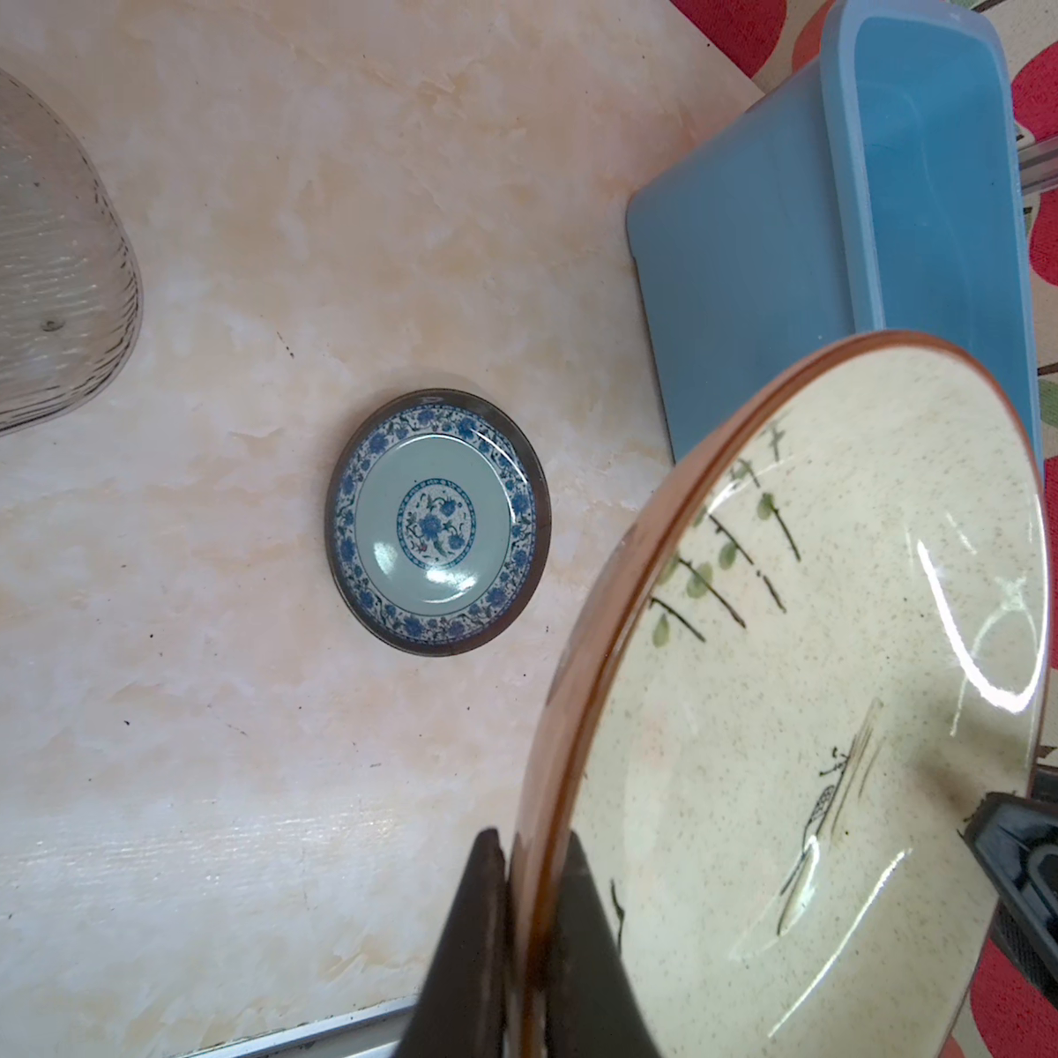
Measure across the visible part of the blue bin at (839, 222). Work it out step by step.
Physical size ~ 27.7 cm
Edge pixels: (633, 253), (1023, 224)
Apparent size = sqrt((1023 - 633)**2 + (253 - 224)**2) = 391 px
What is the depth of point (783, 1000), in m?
0.155
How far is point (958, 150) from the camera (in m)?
0.432
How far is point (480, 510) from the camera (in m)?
0.388
